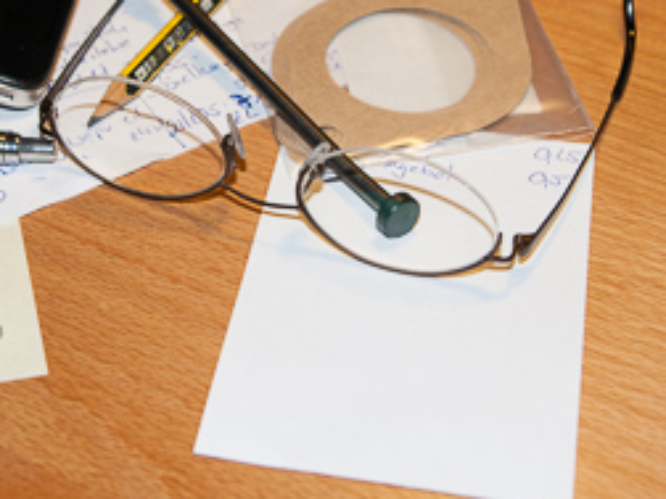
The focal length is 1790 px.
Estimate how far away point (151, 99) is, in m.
0.483
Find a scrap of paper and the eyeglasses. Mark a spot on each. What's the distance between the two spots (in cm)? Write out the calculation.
Scrap of paper: pixel (413, 355), depth ≈ 42.6 cm
Eyeglasses: pixel (321, 188), depth ≈ 46.0 cm
Offset in the image plane ≈ 4.4 cm
Depth offset = 46.0 - 42.6 = 3.4 cm
Total distance = sqrt(offset in the image plane^2 + depth offset^2) = sqrt(4.4^2 + 3.4^2) = 5.6 cm
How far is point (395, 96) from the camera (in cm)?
48.2
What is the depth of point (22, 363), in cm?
42.5
